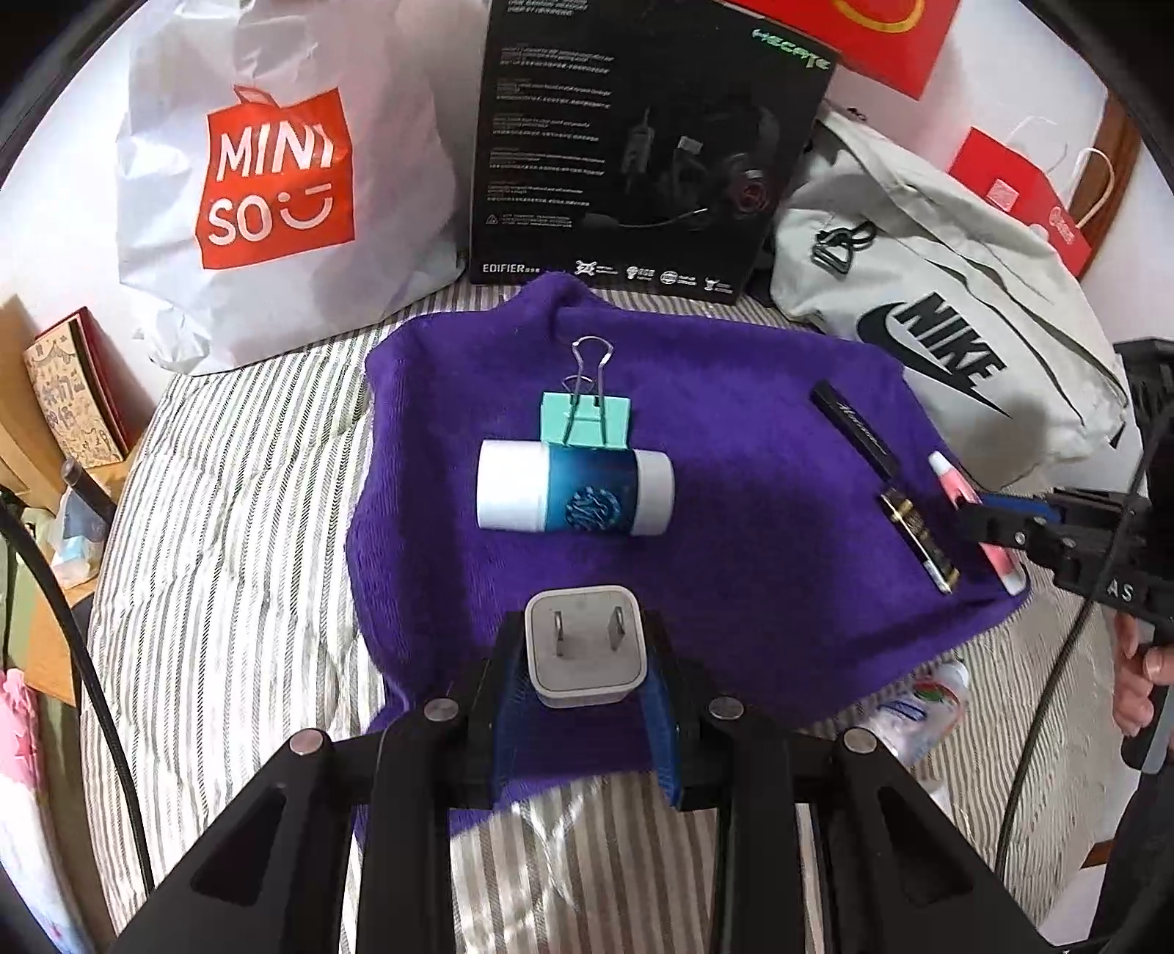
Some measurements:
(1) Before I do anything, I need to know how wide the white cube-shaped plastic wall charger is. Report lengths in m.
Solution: 0.027m
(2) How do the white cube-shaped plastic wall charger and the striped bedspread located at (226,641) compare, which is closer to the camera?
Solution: The white cube-shaped plastic wall charger
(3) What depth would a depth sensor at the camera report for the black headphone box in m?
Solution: 0.197m
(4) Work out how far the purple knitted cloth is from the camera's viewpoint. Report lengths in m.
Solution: 0.198m
